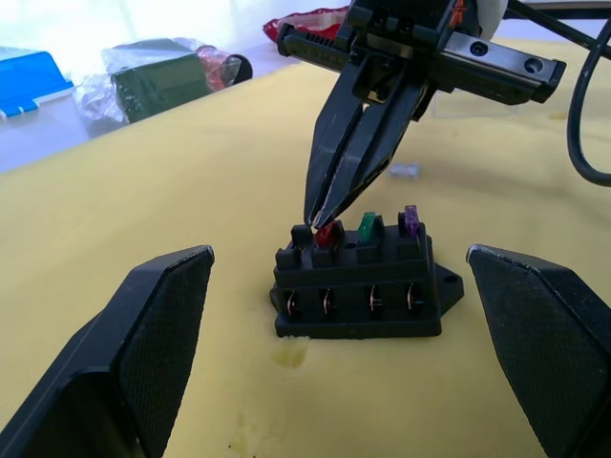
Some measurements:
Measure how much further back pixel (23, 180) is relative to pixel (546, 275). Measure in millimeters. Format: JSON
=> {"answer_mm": 252}
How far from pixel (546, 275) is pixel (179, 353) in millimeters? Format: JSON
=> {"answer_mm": 75}
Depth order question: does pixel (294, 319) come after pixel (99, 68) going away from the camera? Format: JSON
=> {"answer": false}
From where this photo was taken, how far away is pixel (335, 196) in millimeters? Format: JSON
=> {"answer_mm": 154}
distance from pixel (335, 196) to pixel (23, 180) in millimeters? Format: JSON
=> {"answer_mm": 311}
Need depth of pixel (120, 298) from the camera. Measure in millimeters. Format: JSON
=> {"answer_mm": 68}
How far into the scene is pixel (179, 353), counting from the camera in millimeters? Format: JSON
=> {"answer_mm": 77}
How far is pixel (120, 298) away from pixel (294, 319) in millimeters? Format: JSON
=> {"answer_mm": 93}
